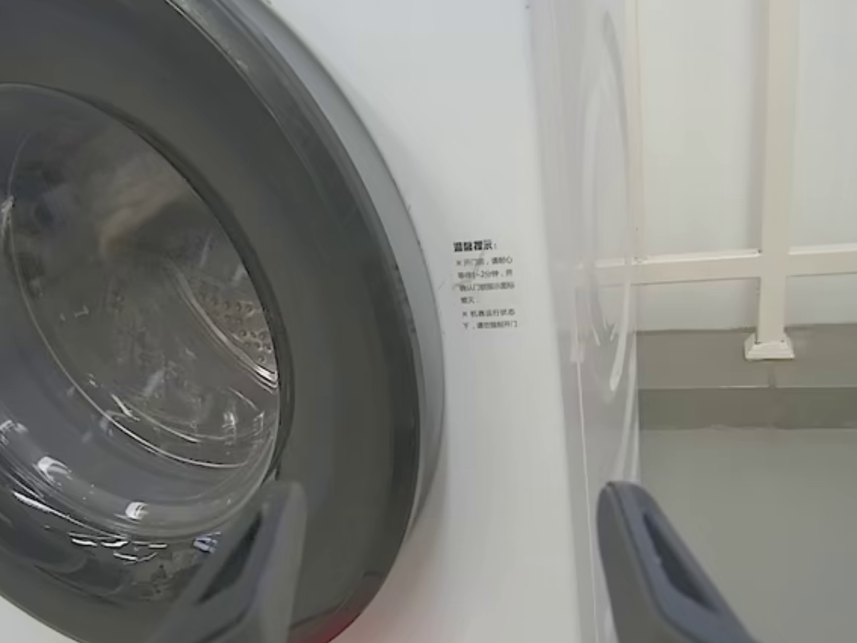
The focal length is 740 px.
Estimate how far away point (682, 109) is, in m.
0.980
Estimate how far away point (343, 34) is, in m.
0.322
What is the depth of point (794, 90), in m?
0.905
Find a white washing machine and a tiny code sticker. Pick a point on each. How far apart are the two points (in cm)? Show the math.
White washing machine: pixel (156, 102), depth ≈ 33.6 cm
Tiny code sticker: pixel (484, 260), depth ≈ 34.6 cm
Difference across the image ≈ 16.8 cm
Depth difference = 34.6 - 33.6 = 1.0 cm
Straight-line distance = sqrt(difference across the image^2 + depth difference^2) = sqrt(16.8^2 + 1.0^2) = 16.8 cm
